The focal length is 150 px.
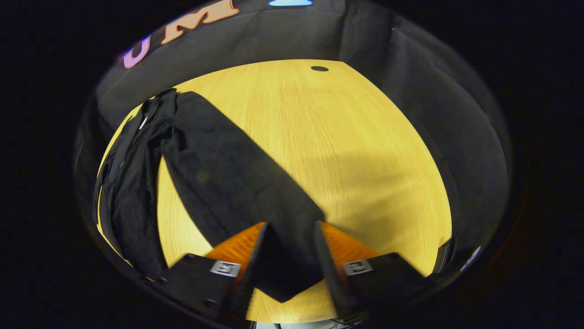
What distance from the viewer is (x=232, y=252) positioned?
0.09m

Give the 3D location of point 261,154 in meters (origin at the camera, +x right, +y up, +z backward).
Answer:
(-0.036, 0.037, -0.193)

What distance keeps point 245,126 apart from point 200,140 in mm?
78

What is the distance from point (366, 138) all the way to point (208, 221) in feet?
0.84

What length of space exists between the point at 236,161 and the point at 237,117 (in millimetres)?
106

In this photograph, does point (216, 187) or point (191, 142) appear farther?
point (191, 142)

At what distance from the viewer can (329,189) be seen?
0.17 metres

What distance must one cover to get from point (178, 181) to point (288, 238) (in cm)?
17.0

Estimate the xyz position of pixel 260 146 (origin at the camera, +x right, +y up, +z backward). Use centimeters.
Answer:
(-3.8, 4.9, -19.9)

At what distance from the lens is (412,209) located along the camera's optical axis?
0.15 metres

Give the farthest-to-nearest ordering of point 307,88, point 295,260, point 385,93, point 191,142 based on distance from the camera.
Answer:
point 385,93
point 307,88
point 191,142
point 295,260

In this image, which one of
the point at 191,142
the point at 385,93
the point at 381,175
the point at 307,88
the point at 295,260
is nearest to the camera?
the point at 295,260

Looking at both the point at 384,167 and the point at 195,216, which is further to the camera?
the point at 384,167

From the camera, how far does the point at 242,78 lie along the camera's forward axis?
0.31 metres

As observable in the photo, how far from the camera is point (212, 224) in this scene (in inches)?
5.76

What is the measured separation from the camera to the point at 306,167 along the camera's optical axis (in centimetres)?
18.4

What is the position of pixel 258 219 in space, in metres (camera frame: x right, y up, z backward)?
(-0.031, -0.048, -0.151)

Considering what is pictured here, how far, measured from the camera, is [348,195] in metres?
0.17

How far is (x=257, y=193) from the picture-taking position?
0.541ft

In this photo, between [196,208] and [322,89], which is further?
[322,89]

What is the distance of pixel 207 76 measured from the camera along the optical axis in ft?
1.19

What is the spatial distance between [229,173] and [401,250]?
249 millimetres

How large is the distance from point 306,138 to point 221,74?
0.45 meters
